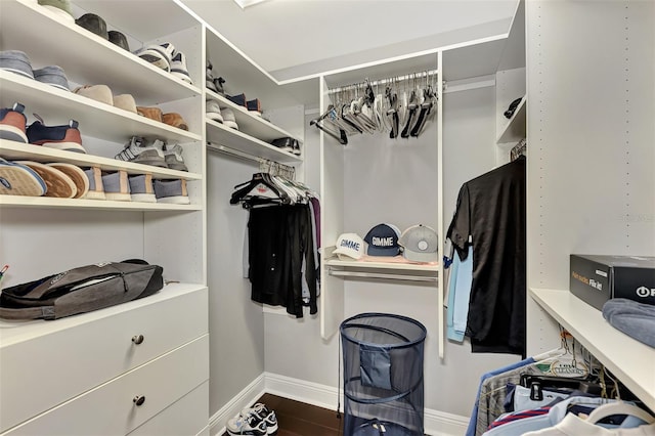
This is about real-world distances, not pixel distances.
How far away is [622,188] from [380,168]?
1303mm

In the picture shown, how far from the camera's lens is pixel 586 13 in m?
0.94

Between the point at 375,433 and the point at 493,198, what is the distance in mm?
1505

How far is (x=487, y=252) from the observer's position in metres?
1.44

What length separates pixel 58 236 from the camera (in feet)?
3.71

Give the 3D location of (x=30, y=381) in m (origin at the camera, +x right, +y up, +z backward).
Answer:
(-0.79, -0.43, -0.75)

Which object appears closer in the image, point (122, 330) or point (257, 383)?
point (122, 330)

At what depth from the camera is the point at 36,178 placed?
0.80m

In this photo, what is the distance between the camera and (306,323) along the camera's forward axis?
88.9 inches

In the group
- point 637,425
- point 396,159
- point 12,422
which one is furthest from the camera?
point 396,159

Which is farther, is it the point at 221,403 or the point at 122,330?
the point at 221,403

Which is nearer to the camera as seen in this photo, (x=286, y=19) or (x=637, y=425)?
(x=637, y=425)

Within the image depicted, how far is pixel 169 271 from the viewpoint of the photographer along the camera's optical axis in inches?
56.2

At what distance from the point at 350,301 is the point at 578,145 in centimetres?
161

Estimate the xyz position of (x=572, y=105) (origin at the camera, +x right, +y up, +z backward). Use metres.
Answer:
(0.82, 0.38, -0.94)

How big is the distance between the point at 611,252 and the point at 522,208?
54cm

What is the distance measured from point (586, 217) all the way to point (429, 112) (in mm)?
973

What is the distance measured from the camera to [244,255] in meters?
2.13

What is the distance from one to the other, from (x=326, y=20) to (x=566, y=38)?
123 centimetres

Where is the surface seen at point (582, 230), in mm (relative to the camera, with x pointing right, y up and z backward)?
(844, -42, -930)

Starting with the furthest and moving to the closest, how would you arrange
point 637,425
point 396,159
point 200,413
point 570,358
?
point 396,159 → point 200,413 → point 570,358 → point 637,425

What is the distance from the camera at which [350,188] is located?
2111mm

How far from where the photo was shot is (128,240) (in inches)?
55.1
